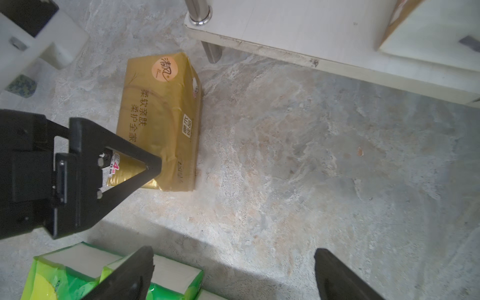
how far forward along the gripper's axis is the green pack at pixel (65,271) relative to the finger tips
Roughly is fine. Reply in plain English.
Close to 56 millimeters.
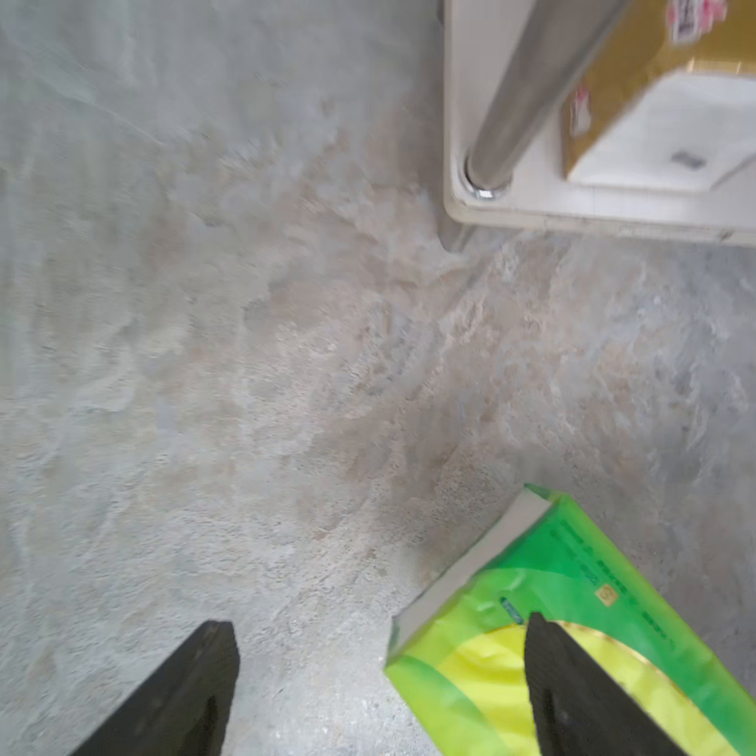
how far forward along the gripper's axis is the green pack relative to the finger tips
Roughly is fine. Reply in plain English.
Close to 48 millimeters.
